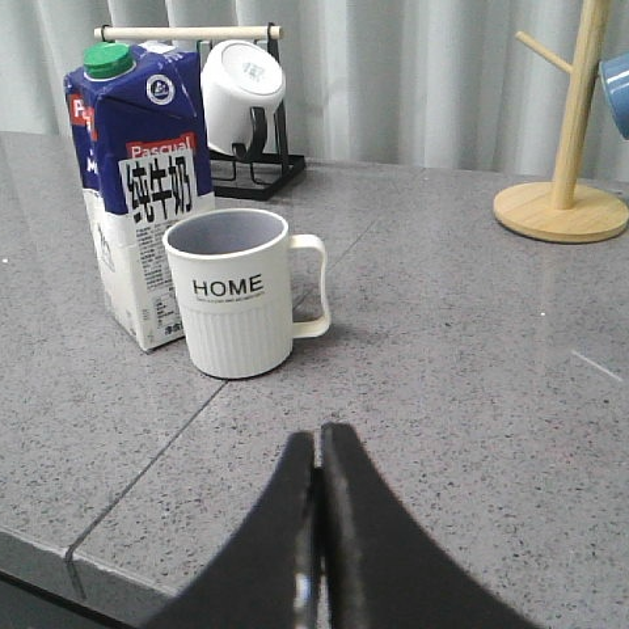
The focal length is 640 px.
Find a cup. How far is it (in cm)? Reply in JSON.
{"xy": [254, 340], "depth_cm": 43.2}
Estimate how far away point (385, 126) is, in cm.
85.2
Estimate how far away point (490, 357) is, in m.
0.46
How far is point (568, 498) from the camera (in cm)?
34.3
